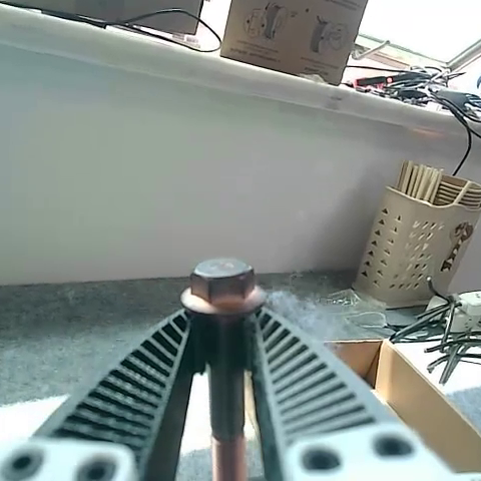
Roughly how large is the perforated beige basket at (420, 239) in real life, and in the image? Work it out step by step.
True size ≈ 15.3 cm
Edges: (397, 307), (432, 206)
Size in pixels = √((432 − 397)² + (307 − 206)²) = 107 px
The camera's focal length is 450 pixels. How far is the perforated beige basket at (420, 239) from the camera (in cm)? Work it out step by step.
Distance = focal length × true size ÷ size in pixels = 450 × 15.3 ÷ 107 = 64.3 cm
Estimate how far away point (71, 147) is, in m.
0.449
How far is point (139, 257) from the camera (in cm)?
54.4
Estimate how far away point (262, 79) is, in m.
0.487
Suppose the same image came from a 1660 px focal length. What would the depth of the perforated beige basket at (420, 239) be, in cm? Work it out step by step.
Distance = focal length × true size ÷ size in pixels = 1660 × 15.3 ÷ 107 = 237.4 cm
